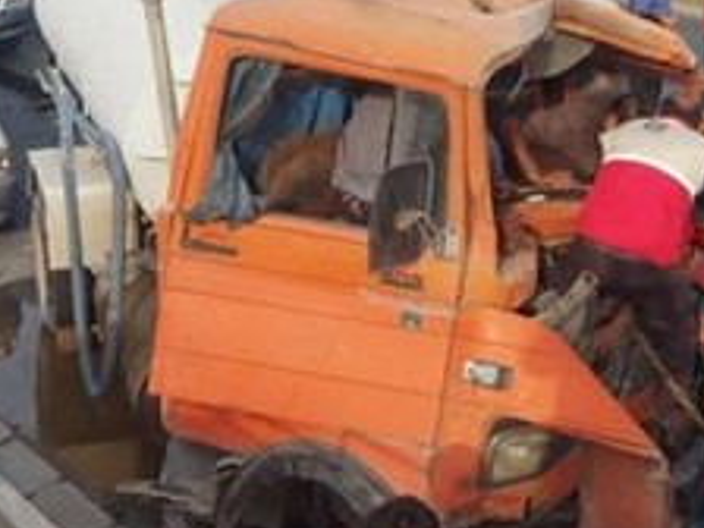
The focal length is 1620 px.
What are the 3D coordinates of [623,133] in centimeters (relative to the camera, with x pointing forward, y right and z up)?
(561, 95, 46)

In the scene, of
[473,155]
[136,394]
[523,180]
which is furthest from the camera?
[136,394]

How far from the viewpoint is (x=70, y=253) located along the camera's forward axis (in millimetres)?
8009

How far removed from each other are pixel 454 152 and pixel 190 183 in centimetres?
100

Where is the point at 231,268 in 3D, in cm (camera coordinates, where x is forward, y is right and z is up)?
(552, -40, -1)

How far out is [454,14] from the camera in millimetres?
5389

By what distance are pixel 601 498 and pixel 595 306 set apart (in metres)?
0.65

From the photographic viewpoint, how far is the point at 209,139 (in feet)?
18.2

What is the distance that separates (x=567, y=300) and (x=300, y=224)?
0.92m

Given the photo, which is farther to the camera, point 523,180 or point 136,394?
point 136,394

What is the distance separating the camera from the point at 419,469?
5185mm

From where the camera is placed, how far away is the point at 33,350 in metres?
9.50

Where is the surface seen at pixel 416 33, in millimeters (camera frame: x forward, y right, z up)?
(5201, 207, 744)

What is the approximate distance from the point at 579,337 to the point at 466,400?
51 cm

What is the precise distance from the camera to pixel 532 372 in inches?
199

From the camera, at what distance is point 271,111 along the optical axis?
5.63 metres

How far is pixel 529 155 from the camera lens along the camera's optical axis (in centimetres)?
632

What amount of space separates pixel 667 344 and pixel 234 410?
156 centimetres

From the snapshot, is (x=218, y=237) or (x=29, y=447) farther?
(x=29, y=447)

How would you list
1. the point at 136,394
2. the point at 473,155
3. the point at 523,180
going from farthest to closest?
the point at 136,394
the point at 523,180
the point at 473,155

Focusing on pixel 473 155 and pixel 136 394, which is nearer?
pixel 473 155

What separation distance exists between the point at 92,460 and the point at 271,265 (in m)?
2.99

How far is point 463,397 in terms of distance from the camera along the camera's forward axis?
5.13m
